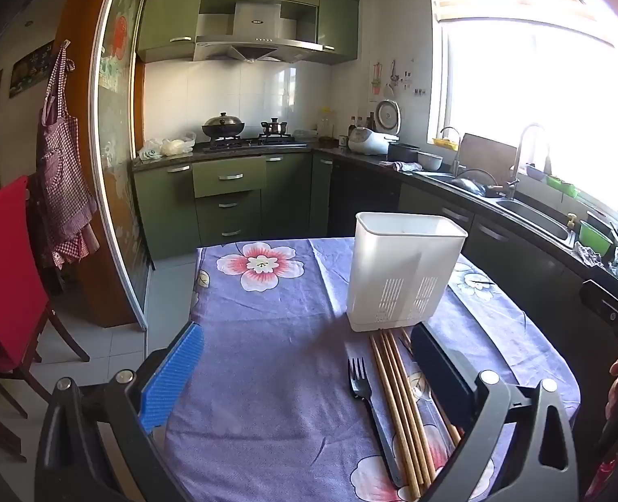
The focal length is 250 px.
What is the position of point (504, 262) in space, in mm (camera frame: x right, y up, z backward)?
(681, -38, -675)

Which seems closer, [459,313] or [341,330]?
[341,330]

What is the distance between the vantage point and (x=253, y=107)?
1.88 metres

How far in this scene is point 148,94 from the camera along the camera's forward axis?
1400 mm

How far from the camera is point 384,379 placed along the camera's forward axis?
10.40 inches

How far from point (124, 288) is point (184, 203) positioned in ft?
2.37

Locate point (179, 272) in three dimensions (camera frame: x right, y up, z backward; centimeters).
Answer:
(-92.9, -15.3, -162.7)

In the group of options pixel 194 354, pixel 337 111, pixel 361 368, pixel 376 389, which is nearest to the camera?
pixel 194 354

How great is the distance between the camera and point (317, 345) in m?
0.32

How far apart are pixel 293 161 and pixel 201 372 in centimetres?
164.4

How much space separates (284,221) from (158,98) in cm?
150.2

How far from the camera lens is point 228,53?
1427mm

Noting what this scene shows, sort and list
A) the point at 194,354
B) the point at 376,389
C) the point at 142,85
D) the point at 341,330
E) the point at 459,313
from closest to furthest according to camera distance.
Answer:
the point at 194,354 < the point at 376,389 < the point at 341,330 < the point at 459,313 < the point at 142,85

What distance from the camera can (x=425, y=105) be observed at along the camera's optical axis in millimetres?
1365

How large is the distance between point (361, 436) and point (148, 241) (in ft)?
5.81

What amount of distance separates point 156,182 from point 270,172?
0.78 metres

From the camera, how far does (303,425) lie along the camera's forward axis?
0.704ft

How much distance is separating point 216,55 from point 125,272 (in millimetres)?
1728

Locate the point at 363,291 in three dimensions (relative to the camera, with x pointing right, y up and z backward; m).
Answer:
(0.066, -0.049, -0.299)

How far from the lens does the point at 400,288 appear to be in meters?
0.30

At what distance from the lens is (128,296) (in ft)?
3.27

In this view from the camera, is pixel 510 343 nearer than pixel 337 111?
Yes
